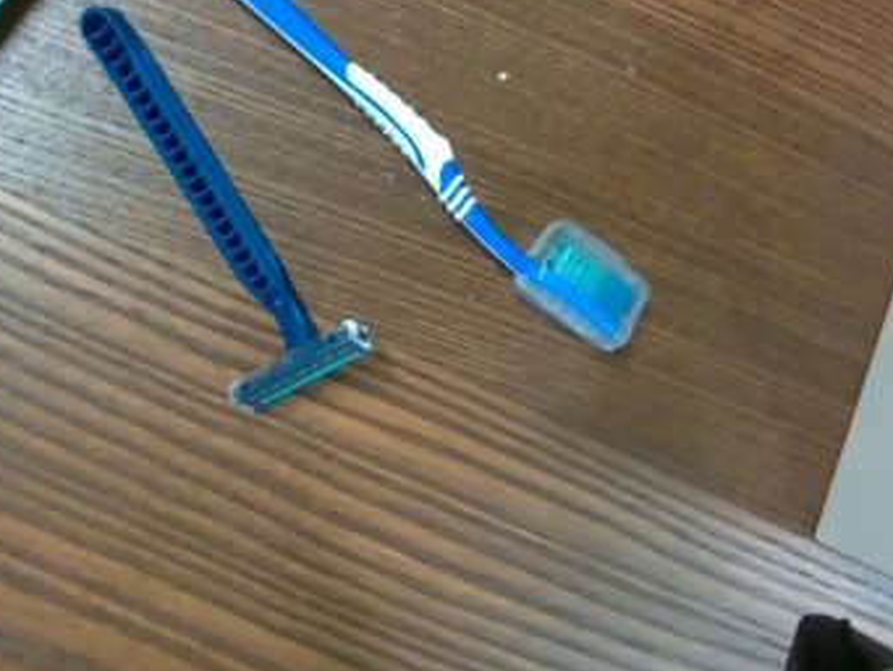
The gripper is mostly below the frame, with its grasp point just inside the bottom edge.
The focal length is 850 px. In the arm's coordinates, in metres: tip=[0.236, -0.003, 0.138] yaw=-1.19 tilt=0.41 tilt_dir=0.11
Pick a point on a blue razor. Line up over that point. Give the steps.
Blue razor: at (318, 355)
Going straight down, the gripper lands at: (316, 438)
Offset right in the picture ~ -0.001 m
Offset up in the picture ~ 0.025 m
Picture right, in the arm's axes = (cos(yaw), sin(yaw)) = (cos(-1.19), sin(-1.19)) = (0.372, -0.928)
Picture up, in the arm's axes = (-sin(yaw), cos(yaw)) = (0.928, 0.372)
Move = offset right * picture right + offset up * picture up = -0.001 * (0.372, -0.928) + 0.025 * (0.928, 0.372) = (0.023, 0.010) m
New position = tip + move = (0.236, -0.003) + (0.023, 0.010) = (0.259, 0.007) m
Distance to move = sqrt(0.023**2 + 0.010**2) = 0.025 m
Lined up before the move (within 0.02 m)? 0.025 >= 0.02, so no
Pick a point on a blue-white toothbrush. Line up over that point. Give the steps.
Blue-white toothbrush: at (574, 276)
Going straight down, the gripper lands at: (316, 438)
Offset right in the picture ~ 0.071 m
Offset up in the picture ~ 0.048 m
Picture right, in the arm's axes = (cos(yaw), sin(yaw)) = (cos(-1.19), sin(-1.19)) = (0.372, -0.928)
Picture up, in the arm's axes = (-sin(yaw), cos(yaw)) = (0.928, 0.372)
Move = offset right * picture right + offset up * picture up = 0.071 * (0.372, -0.928) + 0.048 * (0.928, 0.372) = (0.071, -0.048) m
New position = tip + move = (0.236, -0.003) + (0.071, -0.048) = (0.307, -0.051) m
Distance to move = sqrt(0.071**2 + (-0.048)**2) = 0.086 m
Lined up before the move (within 0.02 m)? 0.086 >= 0.02, so no
